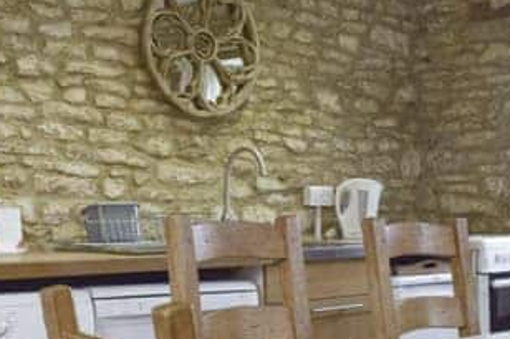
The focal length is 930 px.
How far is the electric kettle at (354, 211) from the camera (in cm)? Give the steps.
Endpoints: (358, 178), (358, 240)
True size ≈ 30.0 cm
Size in the image = 240 - 178 = 62 px
Depth = focal length * true size / size in the image = 930 * 30.0 / 62 = 450.0 cm
